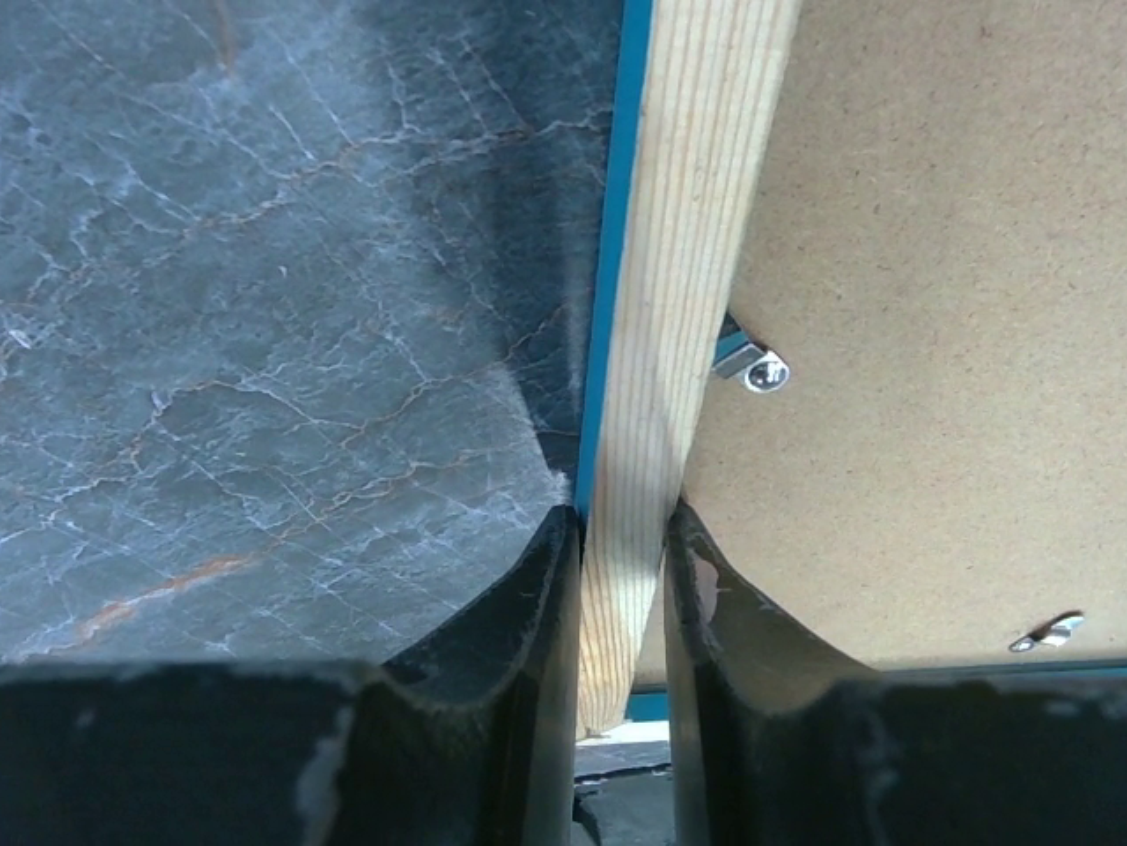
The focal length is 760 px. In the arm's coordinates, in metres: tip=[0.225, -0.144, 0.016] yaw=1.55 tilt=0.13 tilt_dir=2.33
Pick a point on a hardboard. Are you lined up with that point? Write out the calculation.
Hardboard: pixel (1053, 272)
Spot straight below the gripper: (620, 493)
Error right in the image ≈ 0.071 m
Error up in the image ≈ 0.049 m
Image right, in the arm's axes = (cos(yaw), sin(yaw)) = (cos(1.55), sin(1.55)) = (0.021, 1.000)
Image up, in the arm's axes = (-sin(yaw), cos(yaw)) = (-1.000, 0.021)
Move = error right × image right + error up × image up = 0.071 × (0.021, 1.000) + 0.049 × (-1.000, 0.021) = (-0.048, 0.072) m
Goal = tip + move = (0.225, -0.144) + (-0.048, 0.072) = (0.177, -0.072) m
Distance to move = √((-0.048)² + 0.072²) = 0.087 m
Lined up (within 0.02 m)? 0.087 ≥ 0.02, so no
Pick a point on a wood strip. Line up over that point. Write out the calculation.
Wood strip: pixel (717, 48)
Spot straight below the gripper: (620, 493)
Error right in the image ≈ 0.012 m
Error up in the image ≈ 0.086 m
Image right, in the arm's axes = (cos(yaw), sin(yaw)) = (cos(1.55), sin(1.55)) = (0.021, 1.000)
Image up, in the arm's axes = (-sin(yaw), cos(yaw)) = (-1.000, 0.021)
Move = error right × image right + error up × image up = 0.012 × (0.021, 1.000) + 0.086 × (-1.000, 0.021) = (-0.086, 0.014) m
Goal = tip + move = (0.225, -0.144) + (-0.086, 0.014) = (0.139, -0.130) m
Distance to move = √((-0.086)² + 0.014²) = 0.087 m
Already lined up (within 0.02 m)? 0.087 ≥ 0.02, so no
